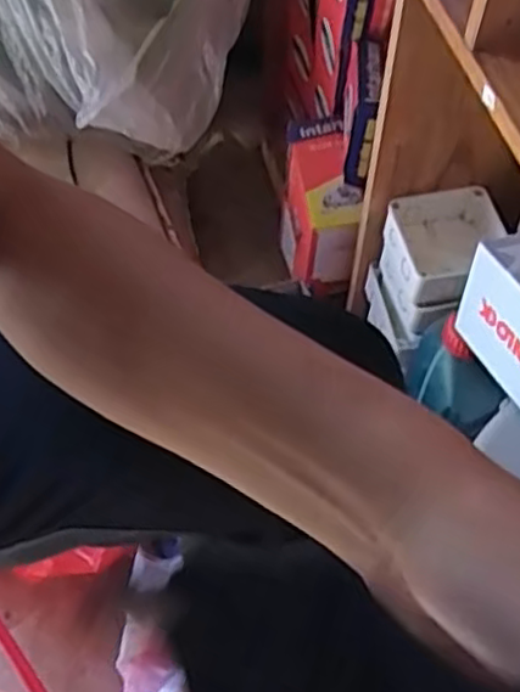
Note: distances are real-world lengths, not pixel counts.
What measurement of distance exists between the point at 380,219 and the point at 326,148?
0.149 metres

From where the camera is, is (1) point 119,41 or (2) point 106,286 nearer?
(2) point 106,286

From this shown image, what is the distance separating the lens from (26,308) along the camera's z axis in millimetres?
338

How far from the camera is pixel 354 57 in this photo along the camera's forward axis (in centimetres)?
92.4

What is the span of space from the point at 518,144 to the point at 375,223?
14.95 inches

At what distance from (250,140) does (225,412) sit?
114.9 cm

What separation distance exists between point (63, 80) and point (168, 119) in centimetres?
14.7

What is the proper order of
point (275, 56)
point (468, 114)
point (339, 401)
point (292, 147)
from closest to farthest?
1. point (339, 401)
2. point (468, 114)
3. point (292, 147)
4. point (275, 56)

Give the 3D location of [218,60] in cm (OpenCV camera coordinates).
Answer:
(-5.5, -37.8, 104.4)

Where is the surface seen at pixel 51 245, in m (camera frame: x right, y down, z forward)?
(-0.088, -0.043, 0.333)

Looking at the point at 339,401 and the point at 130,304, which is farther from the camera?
the point at 130,304

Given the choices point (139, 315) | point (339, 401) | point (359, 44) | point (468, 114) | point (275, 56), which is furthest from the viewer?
point (275, 56)

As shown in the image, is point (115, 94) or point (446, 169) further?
point (115, 94)

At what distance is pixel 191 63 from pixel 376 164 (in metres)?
0.339

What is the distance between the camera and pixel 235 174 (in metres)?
1.420

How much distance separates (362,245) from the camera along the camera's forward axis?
3.049ft

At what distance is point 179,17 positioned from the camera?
1017mm

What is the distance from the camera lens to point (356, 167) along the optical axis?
3.110ft

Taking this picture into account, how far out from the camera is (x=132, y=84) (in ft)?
3.458

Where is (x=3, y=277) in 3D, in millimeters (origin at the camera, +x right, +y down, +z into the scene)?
(-113, -30, 345)

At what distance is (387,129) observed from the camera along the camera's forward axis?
81.8cm

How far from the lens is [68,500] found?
390mm

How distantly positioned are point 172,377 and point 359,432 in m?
0.077
